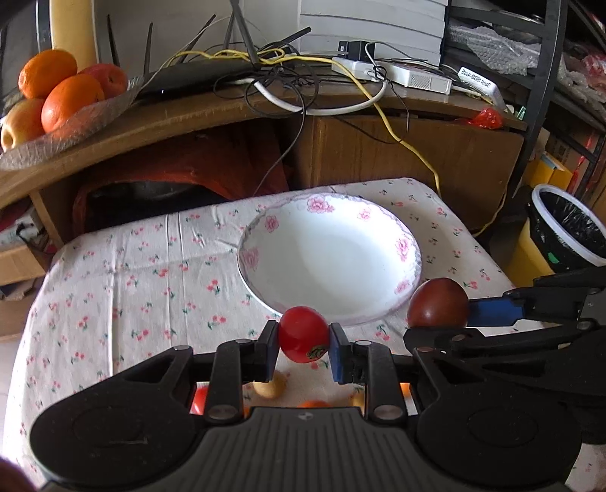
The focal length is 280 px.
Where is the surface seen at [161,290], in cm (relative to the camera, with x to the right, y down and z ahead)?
(-15.0, 2.9, 27.1)

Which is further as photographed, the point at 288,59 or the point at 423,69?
the point at 423,69

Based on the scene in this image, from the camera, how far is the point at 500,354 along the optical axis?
0.090m

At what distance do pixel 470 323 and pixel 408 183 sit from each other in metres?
0.294

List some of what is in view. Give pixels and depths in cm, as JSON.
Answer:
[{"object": "small glossy red tomato", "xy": [303, 333], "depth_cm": 14.1}]

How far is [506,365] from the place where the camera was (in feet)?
0.264

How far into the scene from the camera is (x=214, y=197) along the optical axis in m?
0.408

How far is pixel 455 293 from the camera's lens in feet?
0.501

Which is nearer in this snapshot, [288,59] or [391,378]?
[391,378]

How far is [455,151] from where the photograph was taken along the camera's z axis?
39.8cm

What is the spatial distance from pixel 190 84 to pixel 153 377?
1.313 ft

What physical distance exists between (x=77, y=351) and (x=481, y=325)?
355 millimetres

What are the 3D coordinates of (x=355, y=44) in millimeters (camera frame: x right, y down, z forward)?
(94, -394, 389)

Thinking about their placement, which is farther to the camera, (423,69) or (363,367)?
(423,69)

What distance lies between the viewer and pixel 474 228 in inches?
20.94

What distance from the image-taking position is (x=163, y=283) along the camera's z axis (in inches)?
10.89

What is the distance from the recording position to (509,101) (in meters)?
0.722

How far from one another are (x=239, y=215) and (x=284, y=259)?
0.091m
